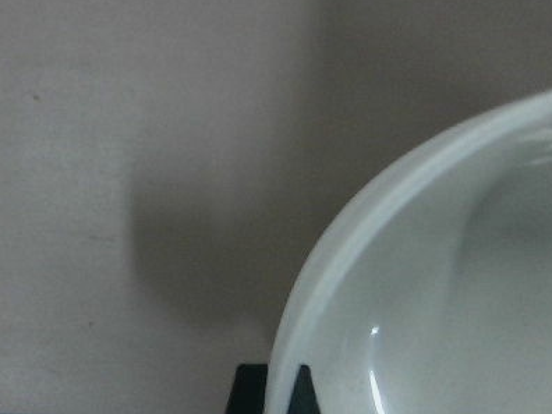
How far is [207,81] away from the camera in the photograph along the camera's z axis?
0.189 meters

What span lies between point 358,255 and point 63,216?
0.091m

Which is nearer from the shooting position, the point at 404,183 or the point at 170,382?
the point at 404,183

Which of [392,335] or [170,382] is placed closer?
[392,335]

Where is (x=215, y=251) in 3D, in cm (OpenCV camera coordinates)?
(-1.9, 1.4, 20.5)

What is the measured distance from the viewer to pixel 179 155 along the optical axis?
195 millimetres

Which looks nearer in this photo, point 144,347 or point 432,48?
point 432,48

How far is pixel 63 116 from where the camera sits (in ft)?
0.622

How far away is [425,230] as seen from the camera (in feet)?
0.614

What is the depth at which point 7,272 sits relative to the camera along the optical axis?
20.2 cm

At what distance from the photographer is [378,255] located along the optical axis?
184 mm

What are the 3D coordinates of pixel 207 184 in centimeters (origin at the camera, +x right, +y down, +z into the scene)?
(-2.1, -0.7, 19.9)

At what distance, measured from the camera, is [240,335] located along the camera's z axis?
21.4 cm

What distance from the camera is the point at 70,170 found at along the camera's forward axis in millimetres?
194

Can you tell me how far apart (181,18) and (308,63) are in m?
0.039

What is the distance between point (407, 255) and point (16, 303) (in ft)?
0.402

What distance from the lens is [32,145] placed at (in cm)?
19.1

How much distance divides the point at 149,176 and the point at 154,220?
0.014m

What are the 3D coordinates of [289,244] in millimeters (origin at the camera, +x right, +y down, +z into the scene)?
(4, 12, 206)

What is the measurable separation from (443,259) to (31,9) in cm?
13.9

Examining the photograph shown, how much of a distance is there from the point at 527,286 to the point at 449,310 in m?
0.023
